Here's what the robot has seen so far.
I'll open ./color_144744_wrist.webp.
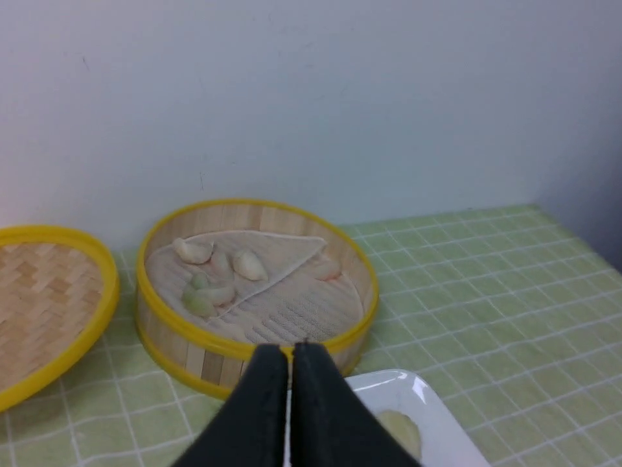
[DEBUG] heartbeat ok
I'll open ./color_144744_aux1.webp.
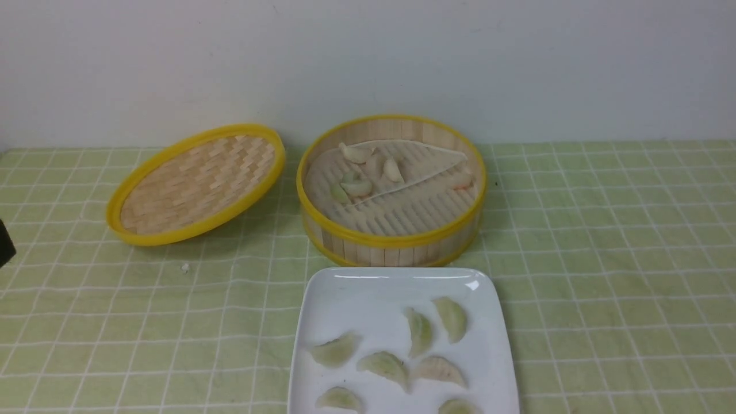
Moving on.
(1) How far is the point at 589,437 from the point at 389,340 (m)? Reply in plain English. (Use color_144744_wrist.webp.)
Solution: In the real scene, the point at 589,437 and the point at 389,340 are separated by 0.220 meters, point to point.
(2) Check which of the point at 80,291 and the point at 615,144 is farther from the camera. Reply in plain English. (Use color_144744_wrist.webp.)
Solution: For the point at 80,291 versus the point at 615,144, the deeper object is the point at 615,144.
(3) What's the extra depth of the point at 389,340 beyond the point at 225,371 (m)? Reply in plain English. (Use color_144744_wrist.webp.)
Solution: Behind the point at 225,371, at a greater camera distance, sits the point at 389,340, by 0.140 meters.
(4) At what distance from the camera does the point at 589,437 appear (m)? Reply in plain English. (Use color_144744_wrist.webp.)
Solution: From the lens, the point at 589,437 is about 0.613 meters away.
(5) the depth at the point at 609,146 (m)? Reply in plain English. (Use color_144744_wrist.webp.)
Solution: The point at 609,146 sits 1.047 meters from the camera.
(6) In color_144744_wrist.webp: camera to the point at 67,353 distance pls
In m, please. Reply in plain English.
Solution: Looking through the camera, the point at 67,353 is about 0.452 meters away.
